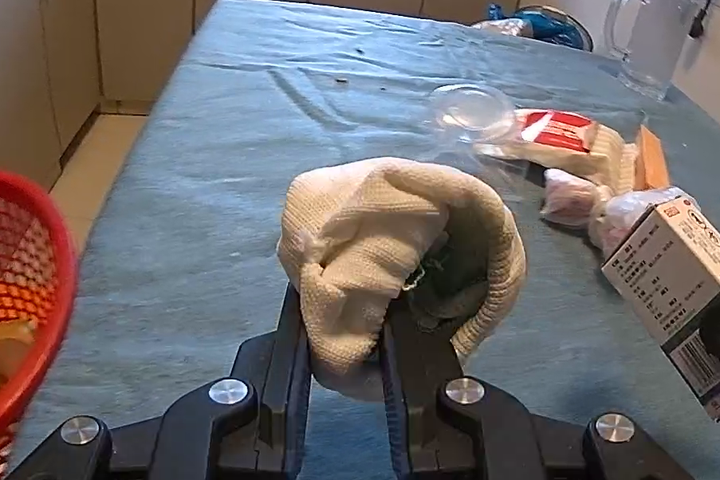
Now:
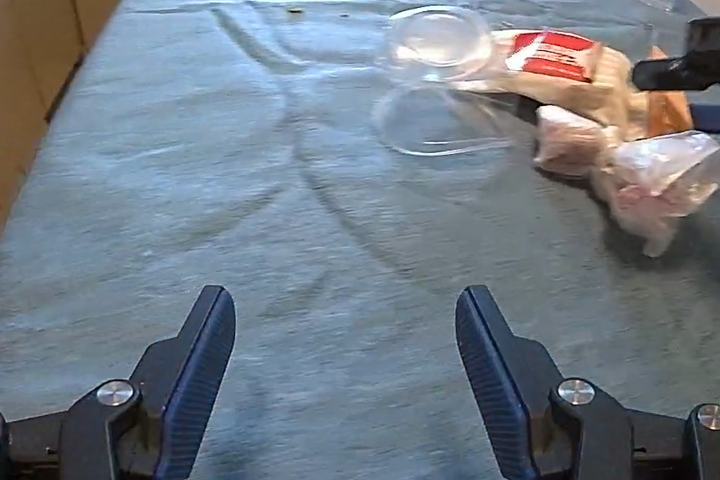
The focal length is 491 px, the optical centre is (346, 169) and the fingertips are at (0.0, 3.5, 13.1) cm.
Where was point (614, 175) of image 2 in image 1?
[605, 223]
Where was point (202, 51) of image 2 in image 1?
[263, 104]
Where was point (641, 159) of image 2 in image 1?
[626, 205]
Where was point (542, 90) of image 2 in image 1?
[548, 158]
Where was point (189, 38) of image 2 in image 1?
[250, 93]
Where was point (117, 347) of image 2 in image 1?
[208, 324]
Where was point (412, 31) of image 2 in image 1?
[451, 102]
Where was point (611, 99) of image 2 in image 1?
[605, 166]
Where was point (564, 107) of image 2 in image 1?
[566, 170]
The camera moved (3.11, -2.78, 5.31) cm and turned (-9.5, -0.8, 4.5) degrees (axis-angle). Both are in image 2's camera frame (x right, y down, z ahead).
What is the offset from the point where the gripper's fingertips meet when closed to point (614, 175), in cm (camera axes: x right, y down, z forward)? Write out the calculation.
Match in image 1: (605, 223)
Lens distortion: large, but it mostly cancels out here
Without the rotation = (605, 223) rotated by (9.5, 0.8, -4.5) degrees = (614, 121)
Shift in y = 121 - 175 = -54 px
Pixels from centre = 121 - 169 = -48 px
Depth = (focal length * move down - pixels from centre * move ahead) / shift = (491 * (-2.78) - (-48) * 5.31) / (-54) = (-1364.98 - (-254.88)) / (-54) = -1110.1 / (-54) = 20.6 cm
Right of the camera: about 12.6 cm
Down from the camera: about 0.3 cm
Offset = (right, down, depth) - fingertips = (12.6, 0.3, 20.6) - (0.0, 3.5, 13.1) = (12.6, -3.2, 7.5) cm
Is that point where the fingertips would close? no
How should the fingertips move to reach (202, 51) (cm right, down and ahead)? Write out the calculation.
Match in image 1: (263, 104)
Lens distortion: too large to triangulate
Depth: about 31.0 cm
Right of the camera: about -9.5 cm
Down from the camera: about -7.8 cm
Offset = (right, down, depth) - fingertips = (-9.5, -7.8, 31.0) - (0.0, 3.5, 13.1) = (-9.5, -11.3, 17.9) cm
Is that point where the fingertips would close? no
